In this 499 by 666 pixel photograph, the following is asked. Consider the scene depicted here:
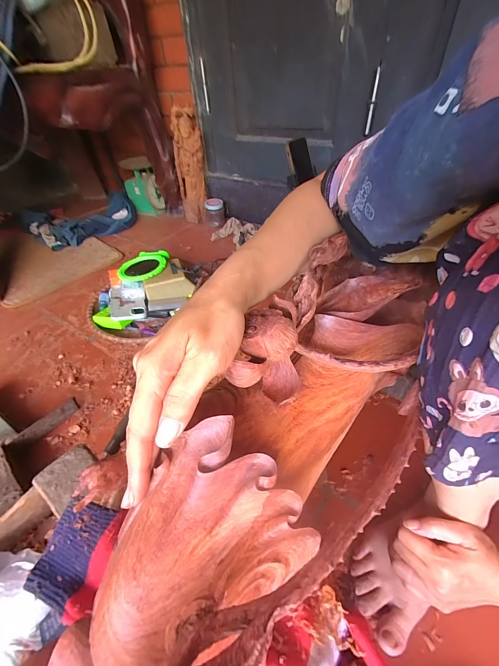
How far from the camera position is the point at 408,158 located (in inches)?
7.74

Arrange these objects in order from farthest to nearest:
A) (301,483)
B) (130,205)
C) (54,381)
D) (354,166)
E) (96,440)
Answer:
(130,205) → (54,381) → (96,440) → (354,166) → (301,483)

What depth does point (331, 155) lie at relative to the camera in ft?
2.729

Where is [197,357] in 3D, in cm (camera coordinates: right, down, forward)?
(-3.2, 1.5, 17.3)

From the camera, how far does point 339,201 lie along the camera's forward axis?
0.896ft

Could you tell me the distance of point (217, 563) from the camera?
6.06 inches

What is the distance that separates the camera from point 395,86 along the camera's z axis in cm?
66.5

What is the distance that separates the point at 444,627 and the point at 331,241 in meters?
0.451

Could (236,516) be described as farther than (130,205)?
No

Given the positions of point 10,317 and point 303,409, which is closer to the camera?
point 303,409

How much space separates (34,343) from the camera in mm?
686

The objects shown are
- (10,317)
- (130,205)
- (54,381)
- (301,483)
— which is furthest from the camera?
(130,205)

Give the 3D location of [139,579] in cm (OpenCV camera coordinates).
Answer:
(-5.5, 12.3, 14.1)

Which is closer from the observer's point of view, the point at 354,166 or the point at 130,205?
the point at 354,166

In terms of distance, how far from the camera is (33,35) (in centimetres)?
66.1

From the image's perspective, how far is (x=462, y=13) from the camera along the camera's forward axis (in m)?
0.545

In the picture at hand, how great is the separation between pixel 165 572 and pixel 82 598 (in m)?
0.152

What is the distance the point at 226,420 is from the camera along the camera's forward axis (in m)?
0.179

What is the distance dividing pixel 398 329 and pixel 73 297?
83.8 cm

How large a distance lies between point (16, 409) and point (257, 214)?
92.1cm

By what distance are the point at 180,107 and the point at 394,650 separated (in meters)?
1.250

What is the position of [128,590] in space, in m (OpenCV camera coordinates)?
(-0.060, 0.126, 0.139)

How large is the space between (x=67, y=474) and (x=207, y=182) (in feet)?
3.493
